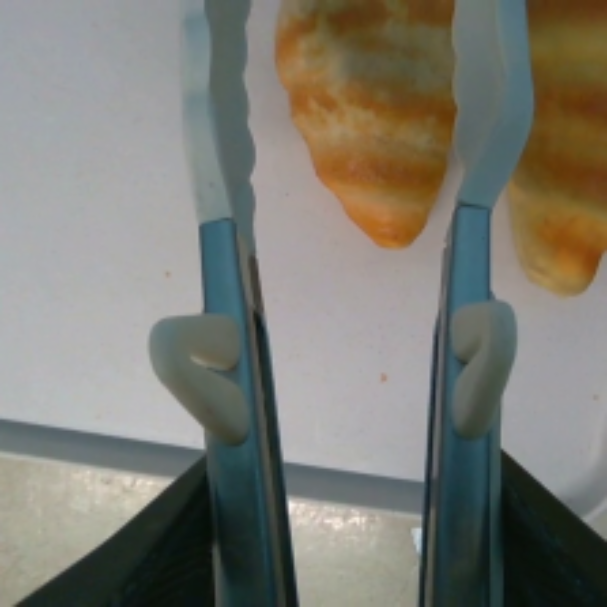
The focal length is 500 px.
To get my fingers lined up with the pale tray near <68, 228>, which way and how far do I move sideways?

0.12 meters to the left

